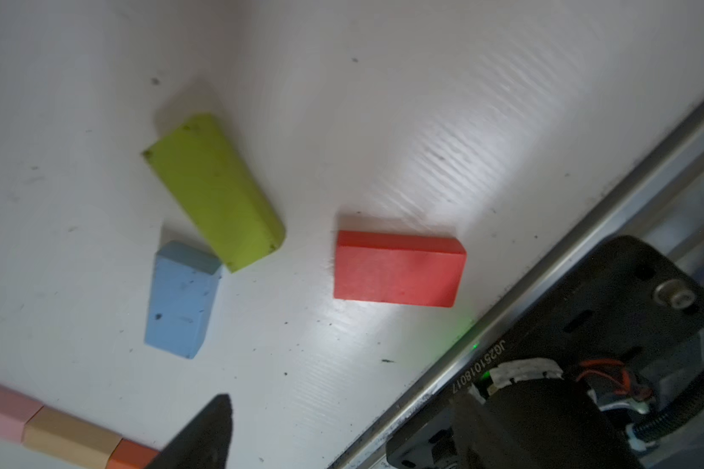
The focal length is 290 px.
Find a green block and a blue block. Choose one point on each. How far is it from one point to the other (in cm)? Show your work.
Green block: at (193, 158), depth ≈ 12.0 cm
Blue block: at (187, 269), depth ≈ 14.3 cm
Difference across the image ≈ 4.8 cm
Depth difference = 14.3 - 12.0 = 2.3 cm
Straight-line distance = sqrt(difference across the image^2 + depth difference^2) = sqrt(4.8^2 + 2.3^2) = 5.3 cm
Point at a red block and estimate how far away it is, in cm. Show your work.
Pixel: (405, 269)
Opposite edges: (335, 264), (461, 273)
Size in the image = sqrt((461 - 335)^2 + (273 - 264)^2) = 126 px
Physical size ≈ 6.2 cm
Depth = focal length * physical size / size in the image = 290 * 6.2 / 126 = 14.3 cm
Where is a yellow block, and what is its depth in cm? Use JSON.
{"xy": [59, 436], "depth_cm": 21.0}
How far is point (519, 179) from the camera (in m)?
0.133
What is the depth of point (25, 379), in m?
0.201
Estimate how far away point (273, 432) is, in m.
0.212
